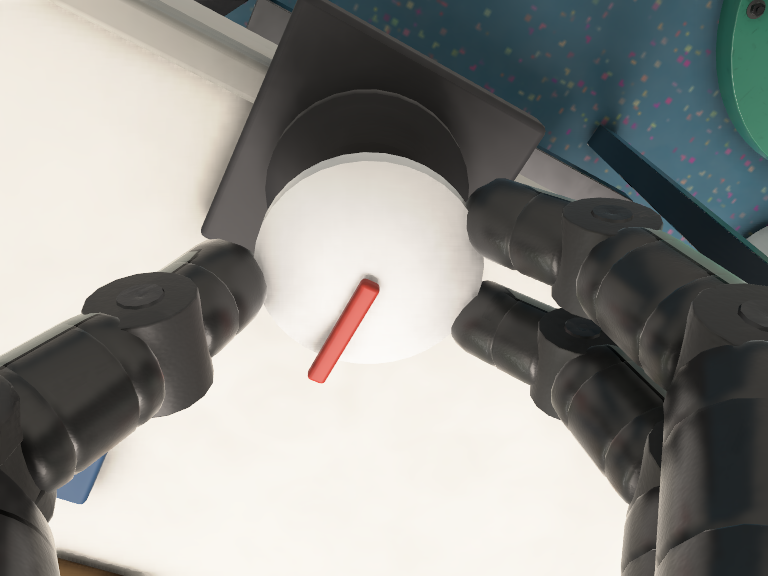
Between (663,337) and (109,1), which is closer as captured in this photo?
(663,337)

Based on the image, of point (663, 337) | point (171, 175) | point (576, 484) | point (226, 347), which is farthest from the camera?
point (576, 484)

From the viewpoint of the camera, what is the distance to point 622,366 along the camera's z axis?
104 millimetres

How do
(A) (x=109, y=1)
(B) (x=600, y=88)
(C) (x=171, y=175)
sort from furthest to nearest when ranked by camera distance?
(B) (x=600, y=88)
(C) (x=171, y=175)
(A) (x=109, y=1)

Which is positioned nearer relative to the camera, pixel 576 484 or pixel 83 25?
pixel 83 25

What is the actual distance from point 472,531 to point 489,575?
30mm

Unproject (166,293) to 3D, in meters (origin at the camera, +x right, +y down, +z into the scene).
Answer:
(-0.036, 0.001, 0.103)

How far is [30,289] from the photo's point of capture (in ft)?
0.622

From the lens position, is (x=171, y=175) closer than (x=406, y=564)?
Yes

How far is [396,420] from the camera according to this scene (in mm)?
221

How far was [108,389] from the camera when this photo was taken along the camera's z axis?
0.294ft

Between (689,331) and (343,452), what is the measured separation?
0.556ft

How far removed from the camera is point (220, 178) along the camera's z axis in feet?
0.570

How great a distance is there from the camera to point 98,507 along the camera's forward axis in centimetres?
23.9

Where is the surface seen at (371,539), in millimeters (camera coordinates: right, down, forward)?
(-5, 103, 253)

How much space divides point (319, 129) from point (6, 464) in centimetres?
9.7

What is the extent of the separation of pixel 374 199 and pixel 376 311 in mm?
23

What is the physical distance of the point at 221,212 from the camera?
16.8 cm

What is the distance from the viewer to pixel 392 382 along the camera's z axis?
0.697 ft

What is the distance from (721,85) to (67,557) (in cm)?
104.7

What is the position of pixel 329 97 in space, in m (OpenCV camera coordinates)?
(-0.013, -0.046, 0.148)

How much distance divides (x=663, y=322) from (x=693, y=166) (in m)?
1.084

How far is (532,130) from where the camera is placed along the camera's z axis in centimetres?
15.9
